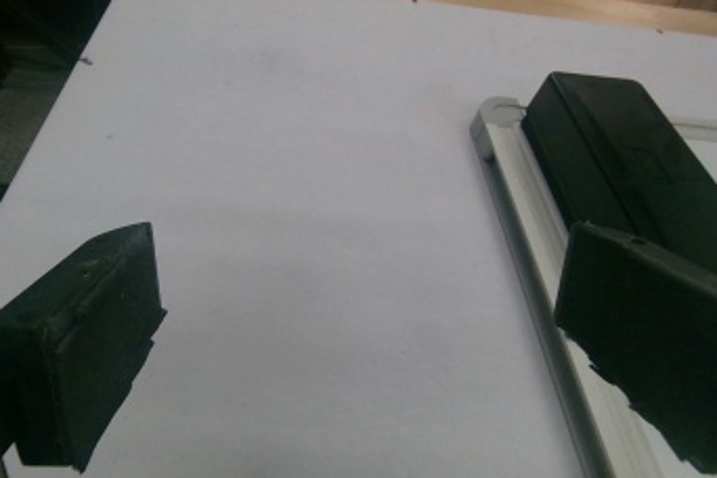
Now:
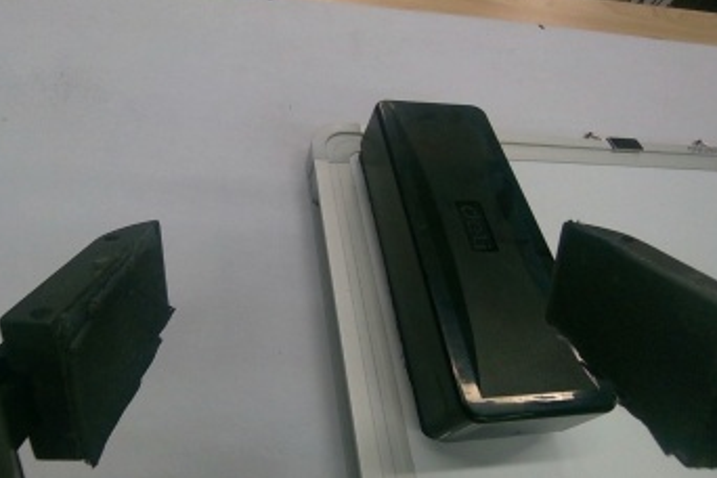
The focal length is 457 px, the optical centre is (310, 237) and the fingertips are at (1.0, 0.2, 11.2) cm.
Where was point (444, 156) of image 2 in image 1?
[614, 115]
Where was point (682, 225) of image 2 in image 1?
out of view
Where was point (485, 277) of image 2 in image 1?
[668, 202]
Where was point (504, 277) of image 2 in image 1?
[686, 204]
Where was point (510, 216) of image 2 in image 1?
[679, 162]
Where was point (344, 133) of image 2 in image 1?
[505, 105]
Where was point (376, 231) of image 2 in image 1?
[545, 179]
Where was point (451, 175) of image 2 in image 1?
[623, 128]
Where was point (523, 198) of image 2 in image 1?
[689, 151]
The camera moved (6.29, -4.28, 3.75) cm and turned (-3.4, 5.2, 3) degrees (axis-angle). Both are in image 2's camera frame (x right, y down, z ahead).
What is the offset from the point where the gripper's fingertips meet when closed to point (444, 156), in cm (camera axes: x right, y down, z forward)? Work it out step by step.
Same point in image 1: (614, 115)
Lens distortion: small
Without the rotation = (614, 115) rotated by (3.4, -5.2, -3) degrees = (555, 79)
Disparity in x = 555 - 444 = 111 px
Pixels from centre = 555 - 310 = 245 px
Depth = (focal length × move right - pixels from centre × move ahead) / disparity = (457 × 6.29 - 245 × 3.75) / 111 = (2874.53 - 918.75) / 111 = 1955.78 / 111 = 17.6 cm
Right of the camera = (x - centre x) × depth / focal length = (444 - 310) × 17.6 / 457 = 5.2 cm
Down from the camera = (y - centre y) × depth / focal length = (156 - 237) × 17.6 / 457 = -3.1 cm
Offset = (right, down, depth) - fingertips = (5.2, -3.1, 17.6) - (1.0, 0.2, 11.2) = (4.2, -3.3, 6.4) cm
If I closed now, would that point be between the fingertips? no
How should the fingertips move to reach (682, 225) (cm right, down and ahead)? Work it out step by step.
Same point in image 1: out of view, so can't triangulate
Estimated depth ≈ 22.3 cm
Right of the camera ≈ 18.4 cm
Down from the camera ≈ -0.6 cm
Offset = (right, down, depth) - fingertips = (18.4, -0.6, 22.3) - (1.0, 0.2, 11.2) = (17.4, -0.8, 11.1) cm
If I closed now, would that point be between the fingertips? no
